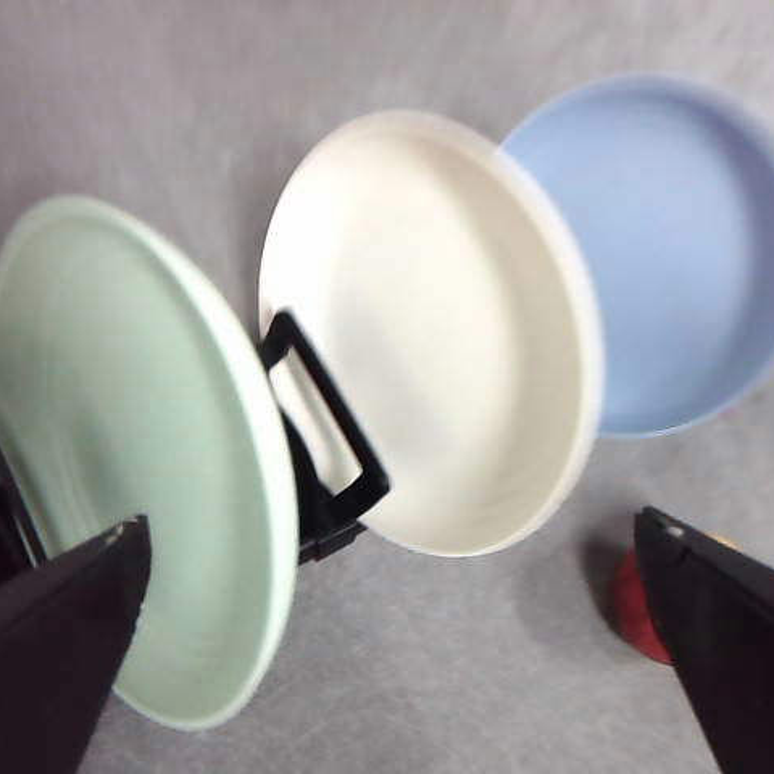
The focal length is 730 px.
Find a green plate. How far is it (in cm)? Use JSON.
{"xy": [133, 403], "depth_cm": 29.1}
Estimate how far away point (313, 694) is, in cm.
36.0
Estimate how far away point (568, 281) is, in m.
0.27
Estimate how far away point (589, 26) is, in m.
0.67
